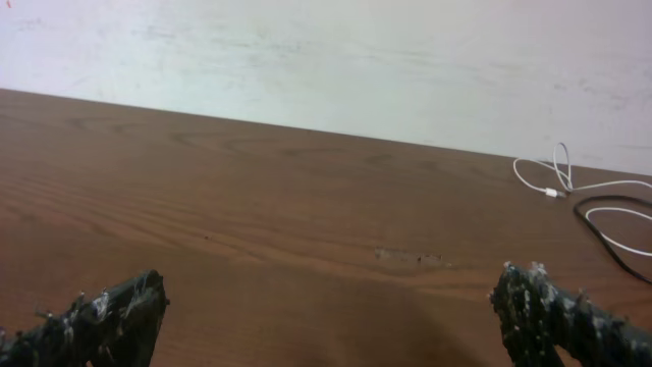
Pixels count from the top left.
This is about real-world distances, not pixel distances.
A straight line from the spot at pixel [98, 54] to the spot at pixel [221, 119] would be 264 mm long.
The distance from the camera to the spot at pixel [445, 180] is 498 mm.
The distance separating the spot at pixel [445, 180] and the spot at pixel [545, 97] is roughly 229 mm.
